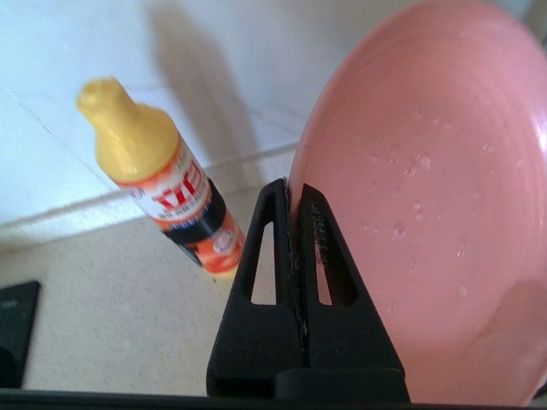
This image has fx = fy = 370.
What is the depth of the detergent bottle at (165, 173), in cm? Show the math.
True size ≈ 5.1 cm
Endpoints: (136, 203), (190, 150)
Size in the image = √((190 − 136)² + (203 − 150)²) = 76 px
Distance from the camera = focal length × true size ÷ size in the image = 370 × 5.1 ÷ 76 = 24.8 cm
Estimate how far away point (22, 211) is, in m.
0.440
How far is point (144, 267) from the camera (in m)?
0.425
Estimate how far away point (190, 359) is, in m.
0.356
